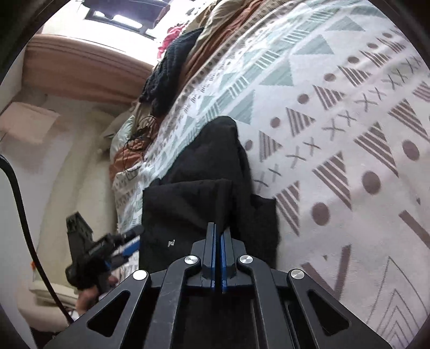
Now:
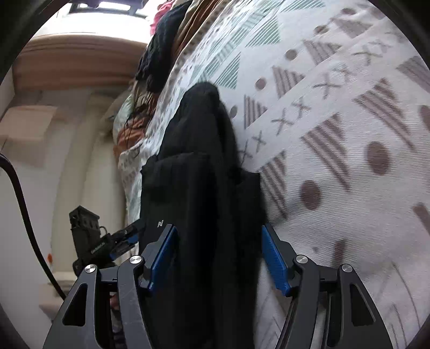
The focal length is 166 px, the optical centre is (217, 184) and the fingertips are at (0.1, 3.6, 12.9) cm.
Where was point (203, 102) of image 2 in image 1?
[226, 134]
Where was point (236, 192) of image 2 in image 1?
[257, 214]
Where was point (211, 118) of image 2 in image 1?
[234, 150]
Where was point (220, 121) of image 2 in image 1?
[240, 153]
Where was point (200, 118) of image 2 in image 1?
[225, 149]
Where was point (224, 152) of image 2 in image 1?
[244, 181]
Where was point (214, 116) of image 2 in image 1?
[236, 148]
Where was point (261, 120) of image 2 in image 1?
[277, 155]
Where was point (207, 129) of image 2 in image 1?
[231, 159]
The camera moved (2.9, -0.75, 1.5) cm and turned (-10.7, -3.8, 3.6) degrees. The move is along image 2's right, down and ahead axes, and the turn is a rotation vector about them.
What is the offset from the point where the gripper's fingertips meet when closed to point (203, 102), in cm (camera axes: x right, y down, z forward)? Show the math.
Match in image 1: (226, 134)
Lens distortion: small
With the camera's turn undone = (226, 134) rotated by (10.7, 3.8, -3.6) degrees = (234, 96)
Disparity in x = 234 - 203 = 31 px
Pixels from centre = 234 - 217 = 17 px
Depth = (focal length * move right - pixels from centre * move ahead) / disparity = (166 * 2.9 - 17 * 1.5) / 31 = (481.4 - 25.5) / 31 = 455.9 / 31 = 14.7 cm
Right of the camera ≈ -1.4 cm
Down from the camera ≈ -8.1 cm
Offset = (right, down, depth) - fingertips = (-1.4, -8.1, 14.7) - (0.1, 3.6, 12.9) = (-1.5, -11.7, 1.8) cm
Would the fingertips close on that exact spot? no
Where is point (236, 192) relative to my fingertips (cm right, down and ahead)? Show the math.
Match in image 1: (257, 214)
Lens distortion: small
With the camera's turn undone = (257, 214) rotated by (10.7, 3.8, -3.6) degrees = (269, 180)
Disparity in x = 269 - 236 = 33 px
Pixels from centre = 269 - 217 = 52 px
Depth = (focal length * move right - pixels from centre * move ahead) / disparity = (166 * 2.9 - 52 * 1.5) / 33 = (481.4 - 78) / 33 = 403.4 / 33 = 12.2 cm
Right of the camera = (x - centre x) * depth / focal length = (236 - 217) * 12.2 / 166 = 1.4 cm
Down from the camera = (y - centre y) * depth / focal length = (192 - 184) * 12.2 / 166 = 0.6 cm
Offset = (right, down, depth) - fingertips = (1.4, 0.6, 12.2) - (0.1, 3.6, 12.9) = (1.3, -3.0, -0.7) cm
Would the fingertips close on that exact spot? no
